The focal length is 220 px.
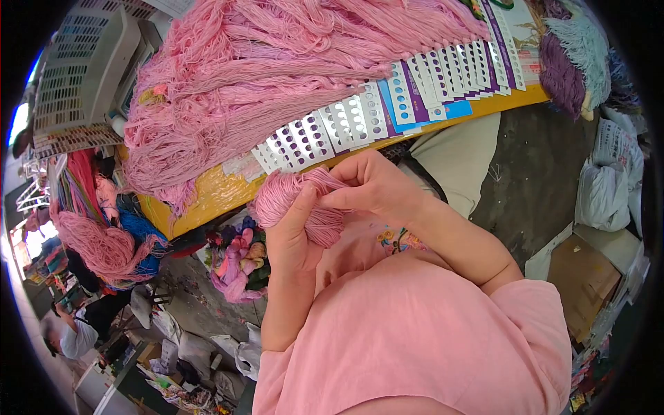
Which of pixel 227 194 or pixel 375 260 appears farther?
pixel 227 194

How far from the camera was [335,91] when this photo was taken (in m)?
0.279

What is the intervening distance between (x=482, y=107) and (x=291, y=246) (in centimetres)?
36.3

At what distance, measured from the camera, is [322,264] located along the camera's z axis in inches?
12.94

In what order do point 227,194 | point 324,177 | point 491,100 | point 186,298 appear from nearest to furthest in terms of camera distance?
point 324,177 < point 491,100 < point 227,194 < point 186,298

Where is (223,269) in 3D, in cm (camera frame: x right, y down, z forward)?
(-48.4, 27.9, 87.7)

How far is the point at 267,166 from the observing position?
349 mm

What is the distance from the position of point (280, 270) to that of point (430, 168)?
33.0 centimetres

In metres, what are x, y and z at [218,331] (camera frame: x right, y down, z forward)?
(-0.948, 1.051, 1.446)

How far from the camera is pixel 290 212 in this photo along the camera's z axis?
8.09 inches

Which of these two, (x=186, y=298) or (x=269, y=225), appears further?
(x=186, y=298)

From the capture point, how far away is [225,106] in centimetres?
27.2

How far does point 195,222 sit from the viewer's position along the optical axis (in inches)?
16.43

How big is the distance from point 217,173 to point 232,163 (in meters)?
0.042

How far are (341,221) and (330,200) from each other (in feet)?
0.167

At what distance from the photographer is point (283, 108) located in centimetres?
28.7

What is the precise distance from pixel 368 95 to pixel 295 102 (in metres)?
0.110

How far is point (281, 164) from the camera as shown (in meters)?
0.343

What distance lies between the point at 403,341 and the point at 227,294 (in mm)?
900

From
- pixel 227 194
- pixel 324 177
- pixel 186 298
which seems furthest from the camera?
pixel 186 298

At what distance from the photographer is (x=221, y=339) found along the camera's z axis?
1485 mm

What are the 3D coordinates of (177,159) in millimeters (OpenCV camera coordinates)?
(-283, -94, 321)
